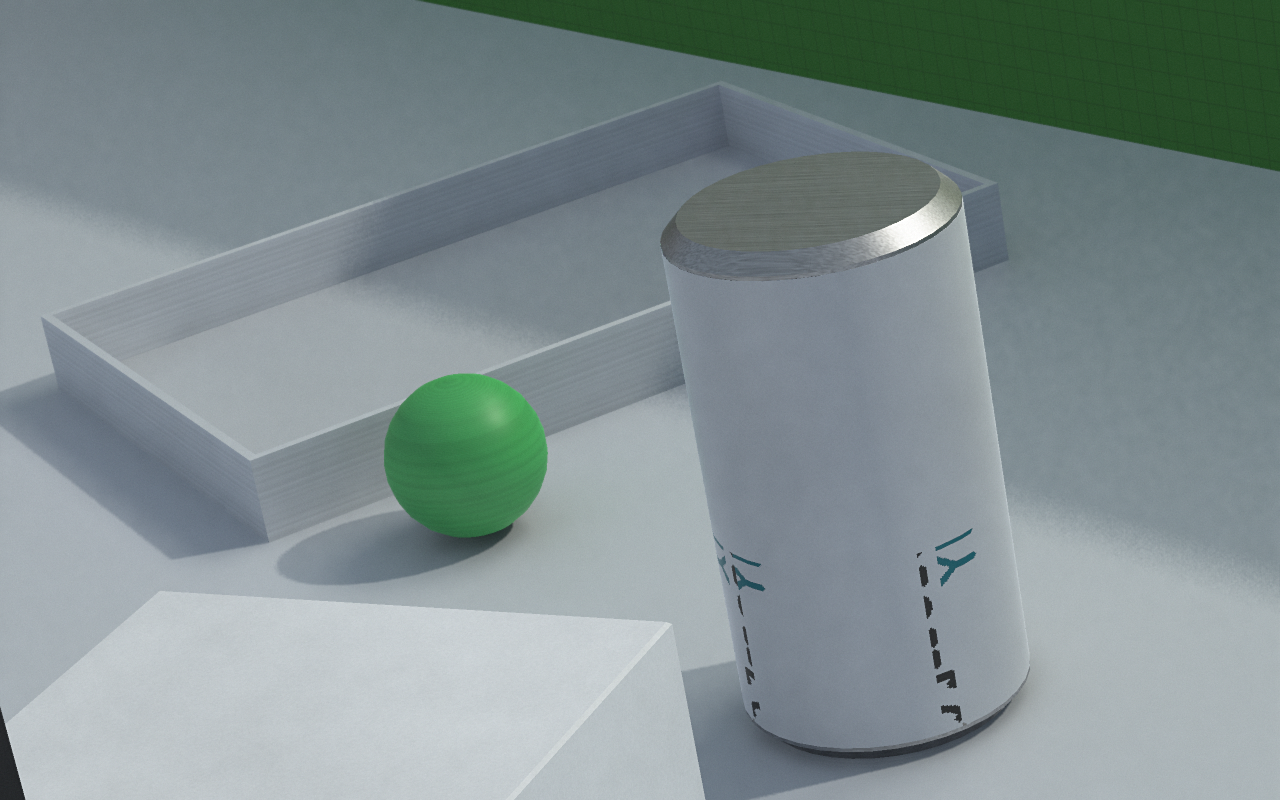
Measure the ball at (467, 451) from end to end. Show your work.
Physical span ≈ 4.2 cm
Edges: (420, 522), (510, 387)
Span in pixels = √((510 − 420)² + (522 − 387)²) = 162 px
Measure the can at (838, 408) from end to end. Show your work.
Physical span ≈ 13.4 cm
Edges: (801, 157), (891, 755)
Span in pixels = √((891 − 801)² + (755 − 157)²) = 605 px
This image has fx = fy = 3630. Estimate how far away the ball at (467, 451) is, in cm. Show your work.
Depth = focal length × physical span ÷ span in pixels = 3630 × 4.2 ÷ 162 = 94.1 cm
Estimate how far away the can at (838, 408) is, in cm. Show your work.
Depth = focal length × physical span ÷ span in pixels = 3630 × 13.4 ÷ 605 = 80.4 cm
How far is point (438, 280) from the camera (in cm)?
112.6
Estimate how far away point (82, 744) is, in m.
0.712
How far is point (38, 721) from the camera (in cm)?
72.5
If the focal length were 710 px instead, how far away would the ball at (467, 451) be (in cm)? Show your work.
Depth = focal length × physical span ÷ span in pixels = 710 × 4.2 ÷ 162 = 18.4 cm
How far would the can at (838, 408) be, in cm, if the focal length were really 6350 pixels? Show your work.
Depth = focal length × physical span ÷ span in pixels = 6350 × 13.4 ÷ 605 = 140.6 cm
